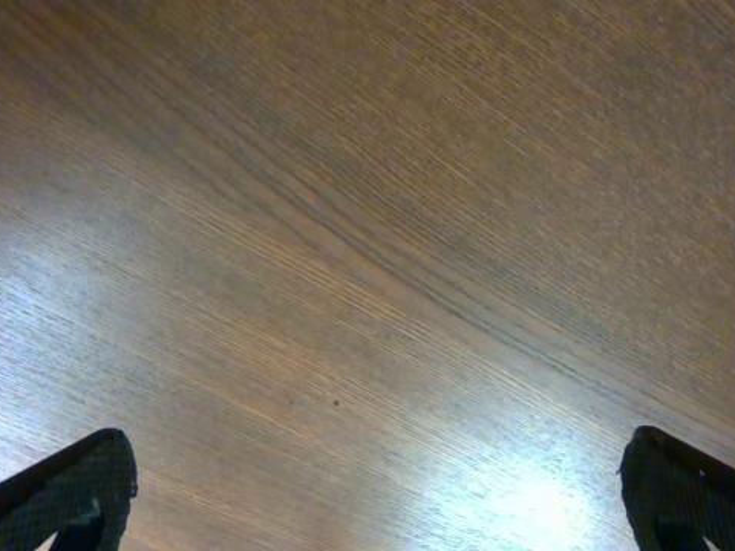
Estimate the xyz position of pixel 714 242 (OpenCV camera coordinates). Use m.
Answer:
(0.166, -0.016, 0.230)

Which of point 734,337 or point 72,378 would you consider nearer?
point 734,337

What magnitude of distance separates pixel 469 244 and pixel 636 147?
0.280 ft

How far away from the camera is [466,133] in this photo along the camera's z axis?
0.22 metres

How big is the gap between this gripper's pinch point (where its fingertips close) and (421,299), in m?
0.16

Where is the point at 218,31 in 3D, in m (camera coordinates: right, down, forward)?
(-0.063, -0.103, 0.210)

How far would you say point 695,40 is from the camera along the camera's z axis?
0.20 meters

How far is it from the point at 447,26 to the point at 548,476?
0.24 meters

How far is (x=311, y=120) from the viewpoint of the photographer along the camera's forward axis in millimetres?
221

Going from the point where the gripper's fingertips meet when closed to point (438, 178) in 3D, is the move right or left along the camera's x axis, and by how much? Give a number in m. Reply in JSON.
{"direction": "right", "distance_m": 0.030}

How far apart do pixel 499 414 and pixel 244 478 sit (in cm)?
15.2

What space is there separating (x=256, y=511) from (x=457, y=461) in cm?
12.5

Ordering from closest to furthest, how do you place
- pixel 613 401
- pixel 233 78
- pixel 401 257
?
pixel 233 78 < pixel 401 257 < pixel 613 401

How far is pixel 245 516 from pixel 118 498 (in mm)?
236

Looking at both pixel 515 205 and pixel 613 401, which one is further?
pixel 613 401

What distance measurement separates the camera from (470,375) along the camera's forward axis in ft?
0.86

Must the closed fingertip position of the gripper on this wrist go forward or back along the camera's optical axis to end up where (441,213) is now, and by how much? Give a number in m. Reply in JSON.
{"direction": "forward", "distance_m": 0.137}

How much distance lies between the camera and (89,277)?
25.2 centimetres

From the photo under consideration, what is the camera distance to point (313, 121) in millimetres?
221

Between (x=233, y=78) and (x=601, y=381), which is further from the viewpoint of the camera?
(x=601, y=381)

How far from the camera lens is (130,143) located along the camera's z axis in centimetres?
22.8

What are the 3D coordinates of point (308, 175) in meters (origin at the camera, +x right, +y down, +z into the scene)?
(-0.027, -0.046, 0.229)

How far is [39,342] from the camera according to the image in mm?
266

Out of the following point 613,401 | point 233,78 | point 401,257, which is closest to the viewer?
point 233,78

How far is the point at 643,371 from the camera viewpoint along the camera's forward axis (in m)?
0.26

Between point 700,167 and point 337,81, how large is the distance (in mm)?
167

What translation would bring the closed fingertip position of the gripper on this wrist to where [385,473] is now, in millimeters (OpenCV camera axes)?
(8, 80, 190)
